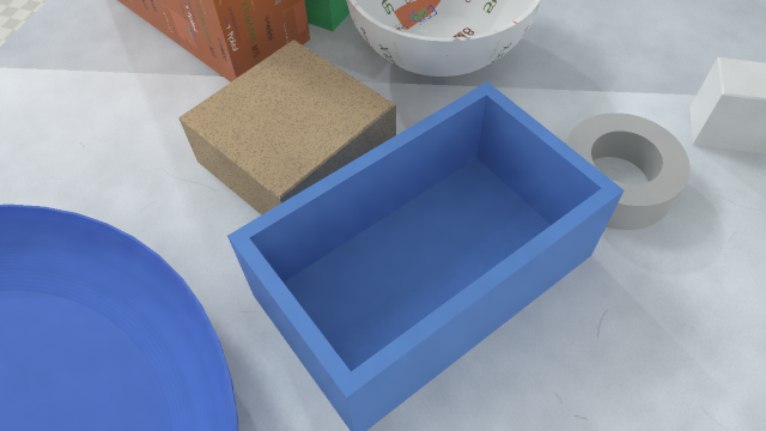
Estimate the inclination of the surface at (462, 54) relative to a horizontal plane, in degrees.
81
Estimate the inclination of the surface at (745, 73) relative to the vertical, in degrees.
90
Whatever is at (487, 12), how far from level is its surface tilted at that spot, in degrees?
44
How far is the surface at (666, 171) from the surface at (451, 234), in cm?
10.1
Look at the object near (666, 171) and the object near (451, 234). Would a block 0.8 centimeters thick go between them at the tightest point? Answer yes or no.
Yes.
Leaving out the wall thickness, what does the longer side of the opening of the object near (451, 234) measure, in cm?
11.9
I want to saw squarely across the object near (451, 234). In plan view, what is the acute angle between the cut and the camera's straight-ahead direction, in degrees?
37
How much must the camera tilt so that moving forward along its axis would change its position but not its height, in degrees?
55
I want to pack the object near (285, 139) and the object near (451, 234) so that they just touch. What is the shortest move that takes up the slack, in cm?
1.4
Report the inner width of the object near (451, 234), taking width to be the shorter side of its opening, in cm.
6.5
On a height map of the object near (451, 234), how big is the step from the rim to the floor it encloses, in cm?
4.3
